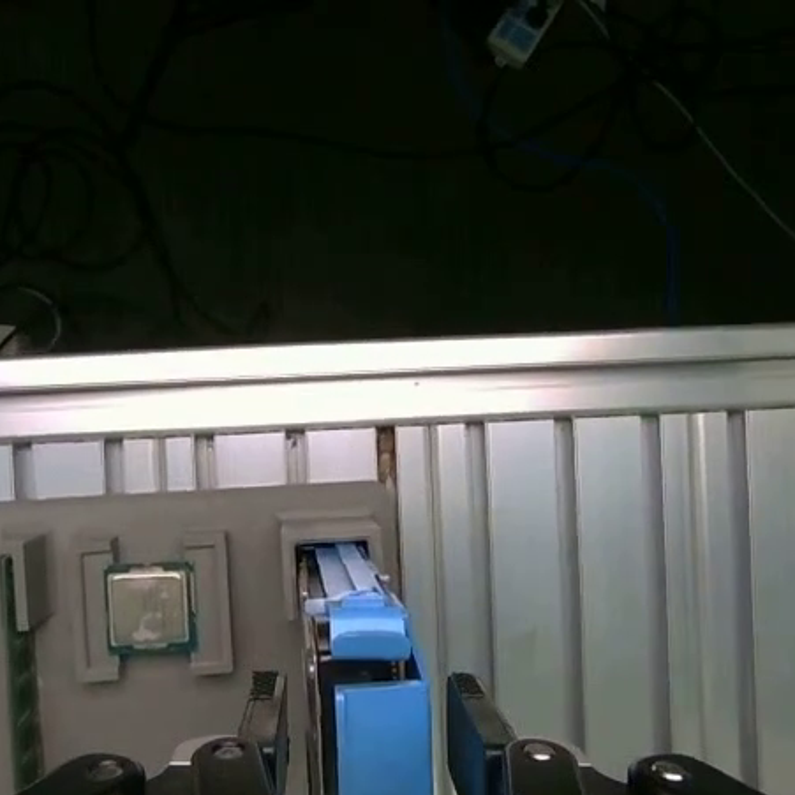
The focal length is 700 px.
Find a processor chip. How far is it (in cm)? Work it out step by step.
Position in the image: (148, 594)
Edge pixels: (148, 565), (151, 651)
Size in pixels = sqrt((151 - 148)^2 + (651 - 565)^2) = 86 px
Actual size ≈ 3.6 cm
Depth = focal length * actual size / size in pixels = 700 * 3.6 / 86 = 29.3 cm
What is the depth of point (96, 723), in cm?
29.7
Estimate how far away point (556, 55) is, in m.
1.137
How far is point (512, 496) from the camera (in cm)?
31.0
